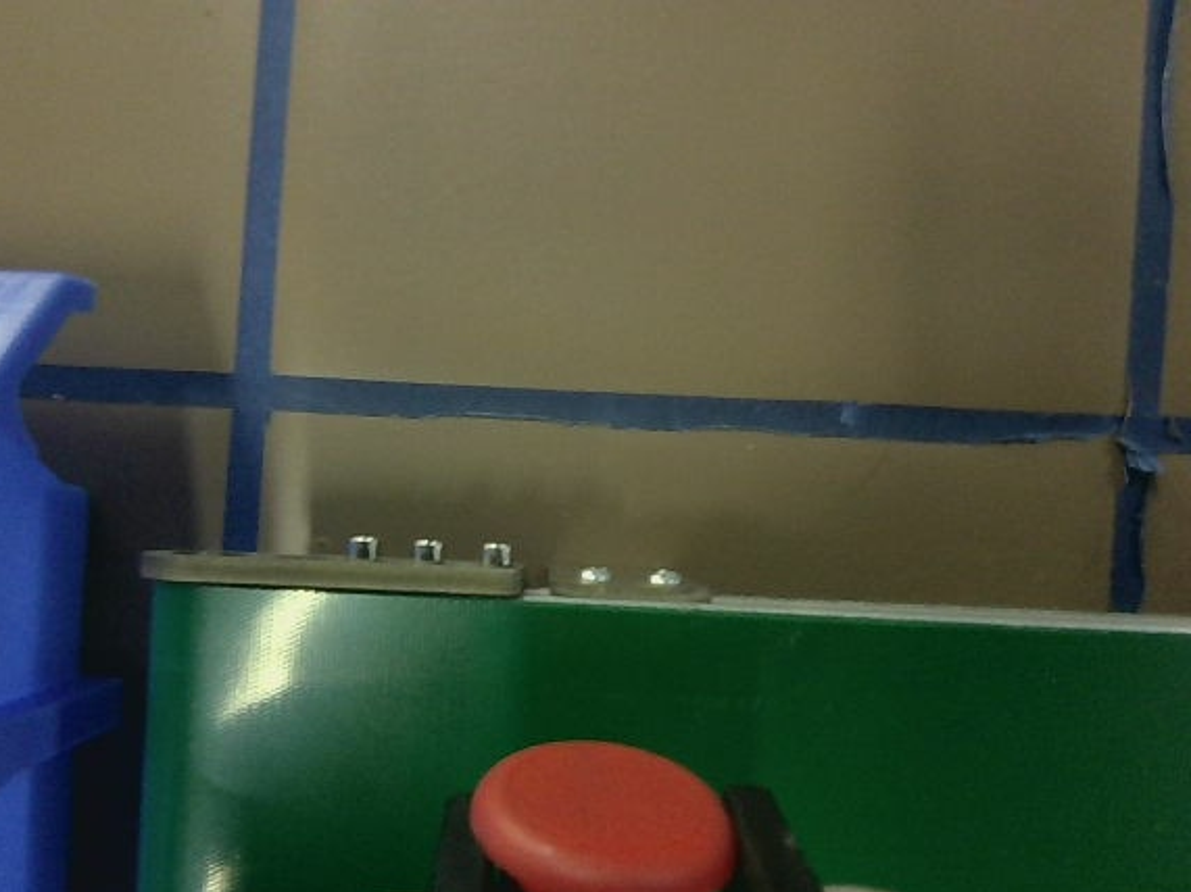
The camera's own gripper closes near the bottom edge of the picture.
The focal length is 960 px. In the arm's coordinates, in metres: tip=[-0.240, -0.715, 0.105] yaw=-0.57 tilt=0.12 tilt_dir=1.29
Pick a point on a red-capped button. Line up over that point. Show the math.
Red-capped button: pixel (603, 832)
Where the gripper would land: (604, 849)
Gap right in the image: about -0.002 m
Gap up in the image: about 0.012 m
Image right, in the arm's axes = (cos(yaw), sin(yaw)) = (cos(-0.57), sin(-0.57)) = (0.842, -0.540)
Image up, in the arm's axes = (-sin(yaw), cos(yaw)) = (0.540, 0.842)
Move = gap right * image right + gap up * image up = -0.002 * (0.842, -0.540) + 0.012 * (0.540, 0.842) = (0.005, 0.011) m
Goal = tip + move = (-0.240, -0.715) + (0.005, 0.011) = (-0.235, -0.704) m
Distance to move = sqrt(0.005^2 + 0.011^2) = 0.012 m
Lined up before moving (within 0.02 m)? 0.012 < 0.02, so yes
